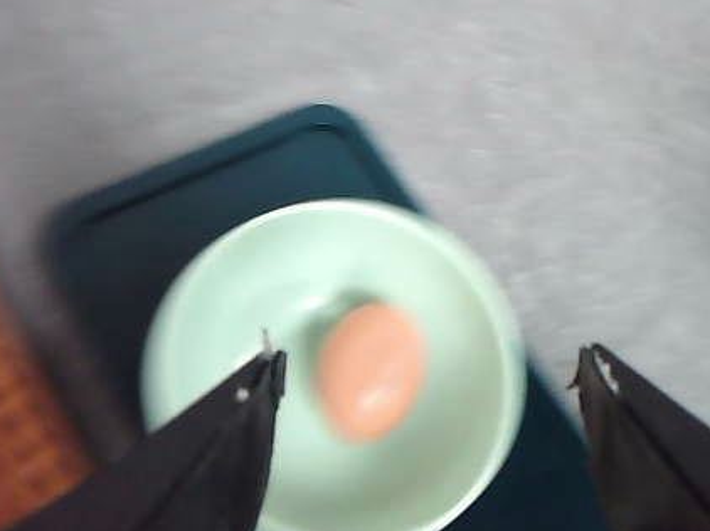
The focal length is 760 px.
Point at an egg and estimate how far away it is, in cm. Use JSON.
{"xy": [370, 365], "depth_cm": 33.2}
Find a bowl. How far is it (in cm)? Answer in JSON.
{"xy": [347, 503], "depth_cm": 29.3}
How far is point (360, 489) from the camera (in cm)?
30.2
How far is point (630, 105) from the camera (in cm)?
46.3
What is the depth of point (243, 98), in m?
0.40
